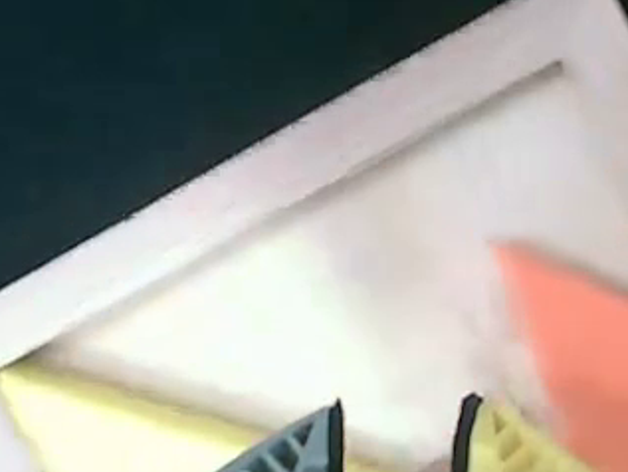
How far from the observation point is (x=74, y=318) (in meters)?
0.149

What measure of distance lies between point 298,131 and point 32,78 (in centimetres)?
4.4

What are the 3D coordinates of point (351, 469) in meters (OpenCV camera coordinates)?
(0.006, 0.039, 0.147)

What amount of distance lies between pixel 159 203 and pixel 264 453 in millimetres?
51

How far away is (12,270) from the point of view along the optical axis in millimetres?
153

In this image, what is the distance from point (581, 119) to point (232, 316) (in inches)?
2.49

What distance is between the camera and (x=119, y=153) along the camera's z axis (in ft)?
0.488

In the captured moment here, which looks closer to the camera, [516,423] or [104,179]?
[516,423]

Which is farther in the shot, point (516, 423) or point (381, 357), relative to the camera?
point (381, 357)

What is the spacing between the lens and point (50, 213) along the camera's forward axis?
0.151 metres

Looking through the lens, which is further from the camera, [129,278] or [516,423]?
[129,278]

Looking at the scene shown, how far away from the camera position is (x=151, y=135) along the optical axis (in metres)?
0.148

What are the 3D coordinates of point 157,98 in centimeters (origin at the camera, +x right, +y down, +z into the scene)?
(-2.5, -2.2, 14.7)

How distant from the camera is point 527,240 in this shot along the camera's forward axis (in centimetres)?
14.0

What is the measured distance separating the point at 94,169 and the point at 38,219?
0.041 ft

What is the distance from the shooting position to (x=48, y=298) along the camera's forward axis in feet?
0.487

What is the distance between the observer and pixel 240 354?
14.8 cm

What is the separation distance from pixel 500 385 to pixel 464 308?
1.4cm

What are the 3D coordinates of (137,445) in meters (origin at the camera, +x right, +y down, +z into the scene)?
(-0.029, 0.034, 0.148)

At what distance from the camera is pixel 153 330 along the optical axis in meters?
0.150

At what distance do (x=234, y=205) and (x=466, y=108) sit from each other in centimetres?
3.9
